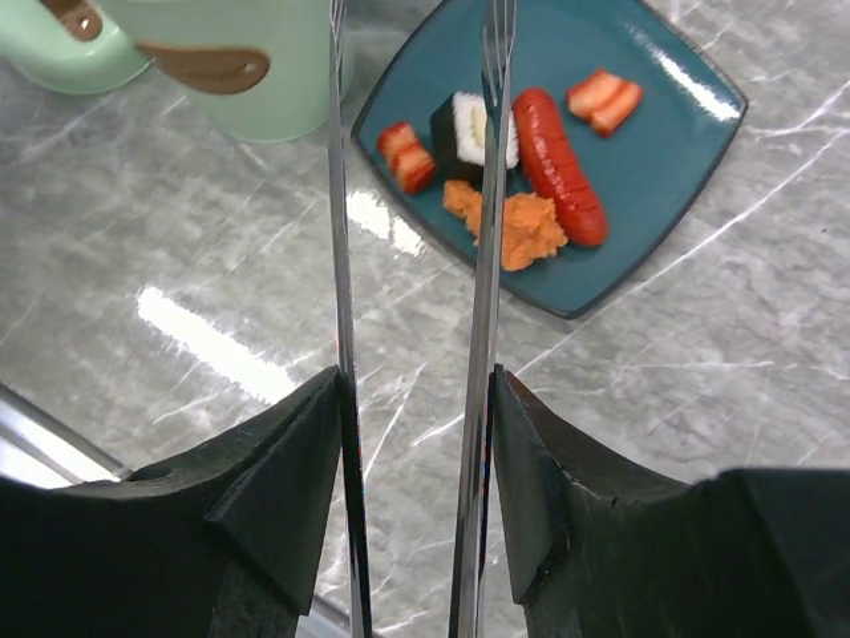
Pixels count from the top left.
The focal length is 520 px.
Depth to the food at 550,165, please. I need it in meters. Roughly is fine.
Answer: 0.28
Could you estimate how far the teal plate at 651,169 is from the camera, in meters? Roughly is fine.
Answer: 0.30
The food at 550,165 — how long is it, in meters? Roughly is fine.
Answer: 0.09
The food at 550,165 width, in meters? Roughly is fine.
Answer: 0.03
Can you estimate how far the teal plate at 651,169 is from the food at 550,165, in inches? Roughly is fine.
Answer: 3
